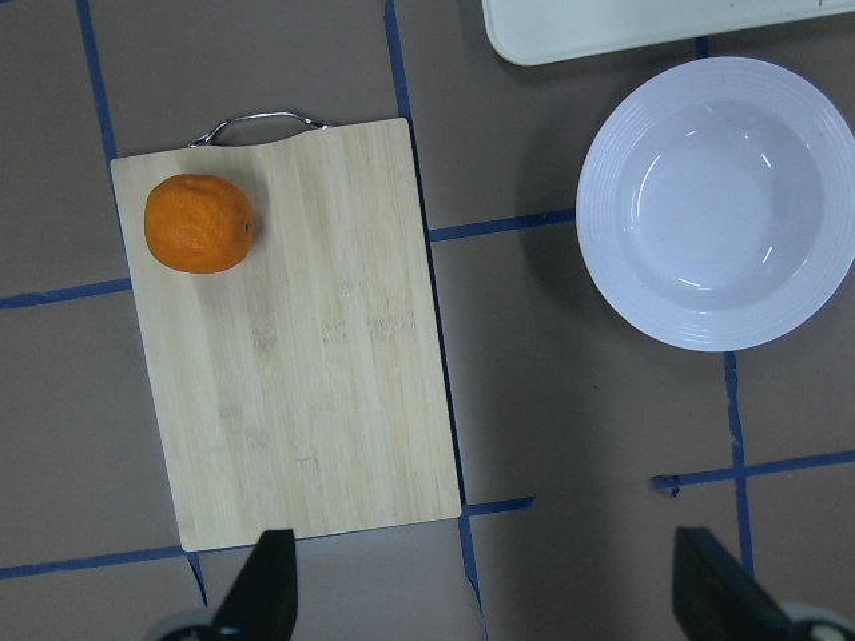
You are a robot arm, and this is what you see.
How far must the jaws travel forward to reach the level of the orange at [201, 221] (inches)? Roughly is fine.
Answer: approx. 11 inches
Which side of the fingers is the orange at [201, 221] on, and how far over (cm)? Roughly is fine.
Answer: left: 18 centimeters
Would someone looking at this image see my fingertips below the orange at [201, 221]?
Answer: yes
